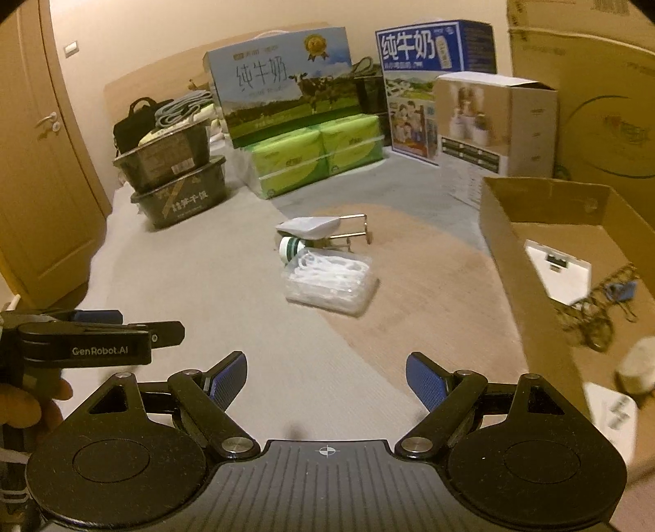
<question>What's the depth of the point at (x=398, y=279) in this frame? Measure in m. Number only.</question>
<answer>0.307</answer>
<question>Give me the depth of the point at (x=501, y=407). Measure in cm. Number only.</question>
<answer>7.9</answer>
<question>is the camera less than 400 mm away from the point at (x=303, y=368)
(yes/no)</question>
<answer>yes</answer>
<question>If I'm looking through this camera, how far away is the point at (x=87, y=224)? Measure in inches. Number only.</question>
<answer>52.1</answer>
